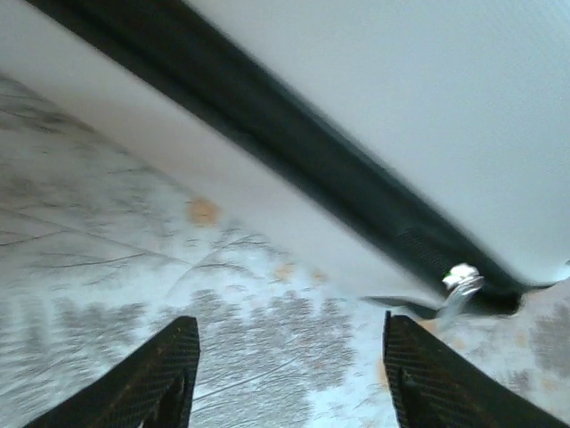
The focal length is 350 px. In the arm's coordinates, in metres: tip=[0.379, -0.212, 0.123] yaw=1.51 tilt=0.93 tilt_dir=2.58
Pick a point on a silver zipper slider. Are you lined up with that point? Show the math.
Silver zipper slider: pixel (464, 281)
Where the gripper would land, going straight down: (176, 331)
Offset right in the image ≈ 0.099 m
Offset up in the image ≈ 0.021 m
Image right, in the arm's axes = (cos(yaw), sin(yaw)) = (cos(1.51), sin(1.51)) = (0.061, 0.998)
Image up, in the arm's axes = (-sin(yaw), cos(yaw)) = (-0.998, 0.061)
Move = offset right × image right + offset up × image up = 0.099 × (0.061, 0.998) + 0.021 × (-0.998, 0.061) = (-0.015, 0.100) m
Target = tip + move = (0.379, -0.212) + (-0.015, 0.100) = (0.364, -0.112) m
Distance to move = √((-0.015)² + 0.100²) = 0.101 m
Lined up (within 0.02 m)? 0.101 ≥ 0.02, so no
